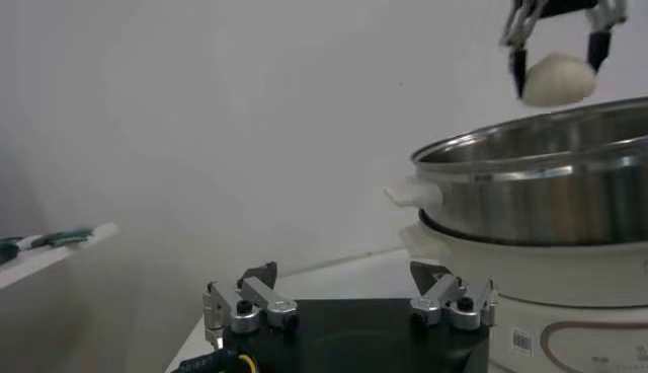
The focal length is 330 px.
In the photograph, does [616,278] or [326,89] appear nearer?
[616,278]

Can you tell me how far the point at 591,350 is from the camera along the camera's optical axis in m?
0.26

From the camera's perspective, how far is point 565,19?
61.4 centimetres

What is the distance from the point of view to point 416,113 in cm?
65.0

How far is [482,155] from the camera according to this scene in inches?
19.23

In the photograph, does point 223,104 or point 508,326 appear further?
point 223,104

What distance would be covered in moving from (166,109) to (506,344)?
2.187ft

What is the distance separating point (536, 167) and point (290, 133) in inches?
18.91

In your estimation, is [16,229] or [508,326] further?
[16,229]

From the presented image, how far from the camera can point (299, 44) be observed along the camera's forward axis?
0.63 meters

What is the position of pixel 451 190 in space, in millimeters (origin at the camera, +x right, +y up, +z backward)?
(116, 0, -311)

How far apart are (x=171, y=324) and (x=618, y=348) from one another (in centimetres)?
78.1

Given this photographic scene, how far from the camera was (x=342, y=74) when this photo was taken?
63.8 centimetres

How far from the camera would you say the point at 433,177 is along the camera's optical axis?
32.6cm

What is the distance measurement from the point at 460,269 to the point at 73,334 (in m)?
0.87

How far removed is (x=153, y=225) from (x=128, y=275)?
5.25 inches

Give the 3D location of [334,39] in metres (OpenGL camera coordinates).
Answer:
(0.014, 0.283, -0.625)

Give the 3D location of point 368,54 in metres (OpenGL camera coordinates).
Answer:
(0.077, 0.257, -0.630)

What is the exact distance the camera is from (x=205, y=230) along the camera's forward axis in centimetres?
70.2

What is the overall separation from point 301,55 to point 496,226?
19.28 inches

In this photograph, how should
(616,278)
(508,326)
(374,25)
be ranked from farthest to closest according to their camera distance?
(374,25), (508,326), (616,278)

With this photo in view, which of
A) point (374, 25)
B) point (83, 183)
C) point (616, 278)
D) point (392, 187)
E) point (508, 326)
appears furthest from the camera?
point (83, 183)

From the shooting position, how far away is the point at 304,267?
0.71 m
